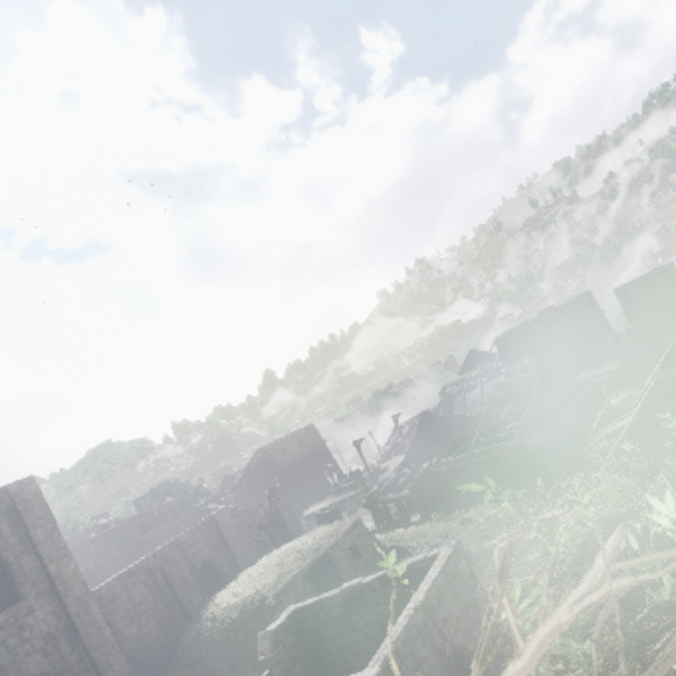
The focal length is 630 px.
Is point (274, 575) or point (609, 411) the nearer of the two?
point (274, 575)

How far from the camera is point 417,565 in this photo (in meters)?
17.0

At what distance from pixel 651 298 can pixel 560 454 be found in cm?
2384

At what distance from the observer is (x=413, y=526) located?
4279 centimetres

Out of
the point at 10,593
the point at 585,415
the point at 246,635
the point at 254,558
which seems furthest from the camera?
the point at 254,558

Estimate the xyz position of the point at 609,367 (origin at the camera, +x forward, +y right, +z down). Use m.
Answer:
(56.23, 25.83, 3.00)

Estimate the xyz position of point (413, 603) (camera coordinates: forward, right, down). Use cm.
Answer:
(1409, 179, 604)

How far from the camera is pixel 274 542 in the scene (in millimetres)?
42533

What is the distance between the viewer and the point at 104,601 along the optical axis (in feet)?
105

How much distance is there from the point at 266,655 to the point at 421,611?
588cm

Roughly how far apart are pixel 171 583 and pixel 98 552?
31.6 m

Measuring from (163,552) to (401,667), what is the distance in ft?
84.4

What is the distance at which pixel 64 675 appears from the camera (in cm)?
2901

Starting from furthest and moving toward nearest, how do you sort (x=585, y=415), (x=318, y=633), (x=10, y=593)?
(x=585, y=415) > (x=10, y=593) > (x=318, y=633)

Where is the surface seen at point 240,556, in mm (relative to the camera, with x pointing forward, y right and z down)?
(38967, -5331, 13070)

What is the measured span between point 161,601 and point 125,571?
2468 mm

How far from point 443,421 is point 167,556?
81.4 feet

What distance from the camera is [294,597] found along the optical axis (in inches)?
1152

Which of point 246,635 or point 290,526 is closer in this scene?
point 246,635

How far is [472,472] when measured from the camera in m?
41.2

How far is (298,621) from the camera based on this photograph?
18.9 meters

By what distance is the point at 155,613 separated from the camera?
110 feet

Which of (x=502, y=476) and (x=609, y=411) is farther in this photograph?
(x=609, y=411)
